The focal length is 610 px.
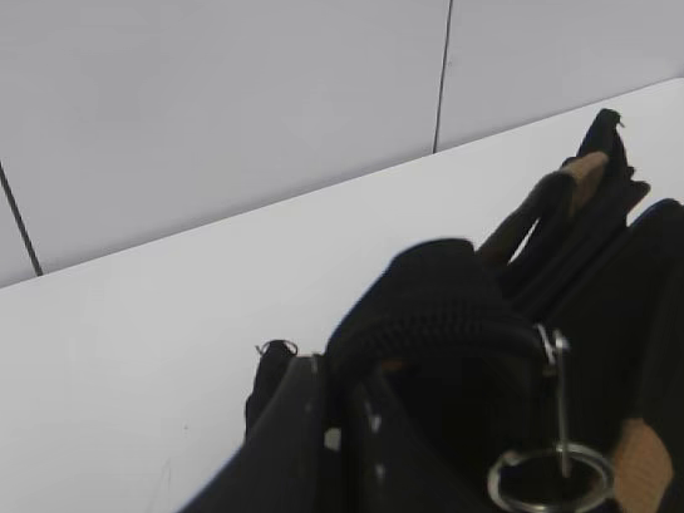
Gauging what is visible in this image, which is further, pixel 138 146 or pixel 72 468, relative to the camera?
pixel 138 146

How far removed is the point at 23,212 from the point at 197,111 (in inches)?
6.25

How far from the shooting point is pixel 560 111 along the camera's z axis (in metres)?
0.74

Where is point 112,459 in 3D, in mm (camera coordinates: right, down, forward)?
(-139, 122, 374)

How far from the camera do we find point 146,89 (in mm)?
474

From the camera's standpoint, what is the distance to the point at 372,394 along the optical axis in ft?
0.33

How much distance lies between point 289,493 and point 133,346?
0.40 metres

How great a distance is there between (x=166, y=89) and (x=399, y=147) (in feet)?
0.84

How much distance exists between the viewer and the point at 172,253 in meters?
0.53

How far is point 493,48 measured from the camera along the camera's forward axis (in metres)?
0.63

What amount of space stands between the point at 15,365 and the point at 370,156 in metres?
0.37

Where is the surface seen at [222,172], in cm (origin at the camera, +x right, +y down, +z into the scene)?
(-10.8, -7.6, 55.2)

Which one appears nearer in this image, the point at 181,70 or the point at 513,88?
the point at 181,70

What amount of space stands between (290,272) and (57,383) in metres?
0.19

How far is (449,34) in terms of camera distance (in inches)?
23.35

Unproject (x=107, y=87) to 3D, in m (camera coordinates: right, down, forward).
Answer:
(-0.176, -0.127, 0.457)

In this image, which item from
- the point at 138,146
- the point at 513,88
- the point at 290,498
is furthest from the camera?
the point at 513,88

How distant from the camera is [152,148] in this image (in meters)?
0.51

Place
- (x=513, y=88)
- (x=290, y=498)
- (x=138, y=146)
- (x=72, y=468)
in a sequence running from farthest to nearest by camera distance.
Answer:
(x=513, y=88) → (x=138, y=146) → (x=72, y=468) → (x=290, y=498)

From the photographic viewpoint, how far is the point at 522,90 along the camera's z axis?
0.69m

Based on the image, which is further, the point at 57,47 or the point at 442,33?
the point at 442,33

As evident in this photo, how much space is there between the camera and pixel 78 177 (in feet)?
1.60

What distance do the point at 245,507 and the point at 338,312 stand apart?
402 mm
